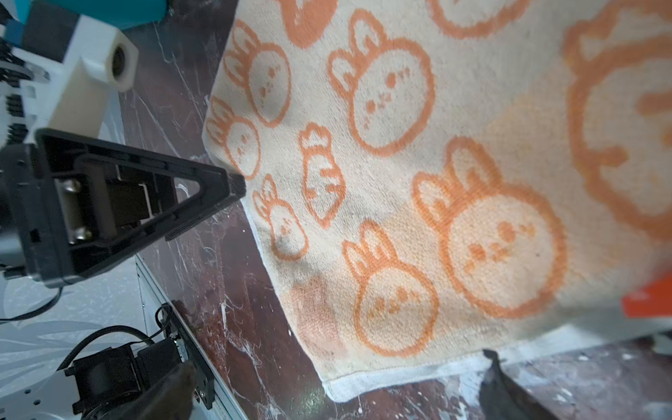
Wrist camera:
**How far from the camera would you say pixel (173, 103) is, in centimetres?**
34.3

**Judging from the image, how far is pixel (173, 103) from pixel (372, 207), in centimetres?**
30.9

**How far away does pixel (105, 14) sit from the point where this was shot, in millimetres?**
263

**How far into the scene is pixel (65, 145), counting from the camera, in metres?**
0.130

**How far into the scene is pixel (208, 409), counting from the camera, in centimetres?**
44.2

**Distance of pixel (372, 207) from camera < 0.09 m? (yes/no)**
no

